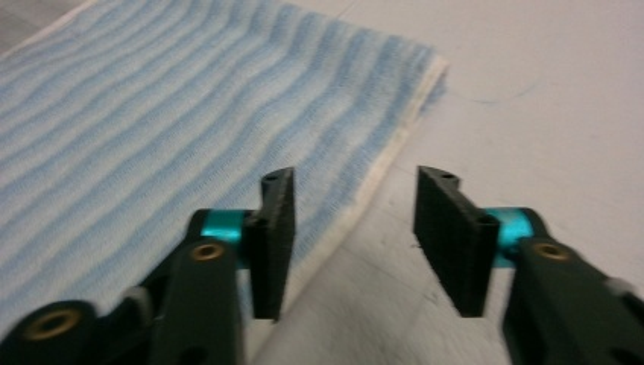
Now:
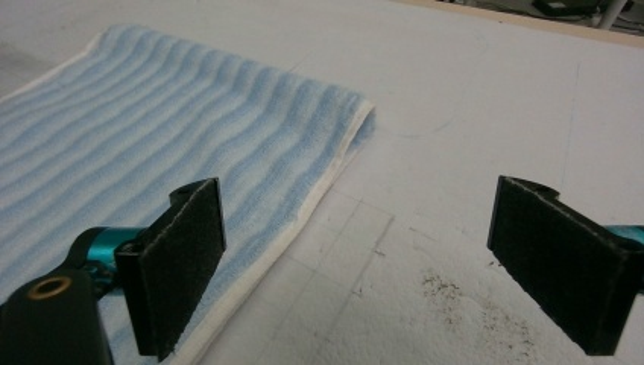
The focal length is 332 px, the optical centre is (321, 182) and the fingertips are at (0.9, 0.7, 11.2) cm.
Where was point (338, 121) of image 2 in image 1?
[401, 81]
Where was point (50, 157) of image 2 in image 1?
[66, 118]
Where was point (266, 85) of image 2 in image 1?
[311, 36]
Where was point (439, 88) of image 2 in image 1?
[521, 43]
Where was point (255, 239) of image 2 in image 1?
[306, 227]
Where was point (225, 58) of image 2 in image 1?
[260, 2]
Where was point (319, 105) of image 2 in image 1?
[378, 61]
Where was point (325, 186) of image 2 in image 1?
[388, 162]
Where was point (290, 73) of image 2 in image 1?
[340, 20]
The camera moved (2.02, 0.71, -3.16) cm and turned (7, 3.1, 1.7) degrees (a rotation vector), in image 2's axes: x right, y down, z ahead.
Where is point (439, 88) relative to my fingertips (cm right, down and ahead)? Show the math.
Match in image 1: (521, 43)
Lens distortion: small
With the camera's turn undone = (521, 43) rotated by (-7, -3.1, -1.7) degrees = (486, 87)
Shift in x = 486 − 439 = 47 px
Pixels from centre = 486 − 321 = 165 px
Depth = (focal length × move right − pixels from centre × move ahead) / shift = (332 × 2.02 − 165 × (-3.16)) / 47 = (670.64 − (-521.4)) / 47 = 1192.04 / 47 = 25.4 cm
Right of the camera = (x − centre x) × depth / focal length = (439 − 321) × 25.4 / 332 = 9.0 cm
Down from the camera = (y − centre y) × depth / focal length = (88 − 182) × 25.4 / 332 = -7.2 cm
From the fingertips = (right, down, depth) − fingertips = (9.0, -7.2, 25.4) − (0.9, 0.7, 11.2) = (8.1, -7.9, 14.2) cm
Would the fingertips close on that exact spot? no
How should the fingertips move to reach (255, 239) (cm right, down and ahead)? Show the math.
Match in image 1: (306, 227)
Lens distortion: small
With the camera's turn undone = (306, 227) rotated by (-7, -3.1, -1.7) degrees = (289, 270)
Shift in x = 289 − 255 = 34 px
Pixels from centre = 289 − 321 = -32 px
Depth = (focal length × move right − pixels from centre × move ahead) / shift = (332 × 2.02 − (-32) × (-3.16)) / 34 = (670.64 − 101.12) / 34 = 569.52 / 34 = 16.8 cm
Right of the camera = (x − centre x) × depth / focal length = (255 − 321) × 16.8 / 332 = -3.3 cm
Down from the camera = (y − centre y) × depth / focal length = (239 − 182) × 16.8 / 332 = 2.9 cm
From the fingertips = (right, down, depth) − fingertips = (-3.3, 2.9, 16.8) − (0.9, 0.7, 11.2) = (-4.2, 2.2, 5.6) cm
Would the fingertips close on that exact spot? no
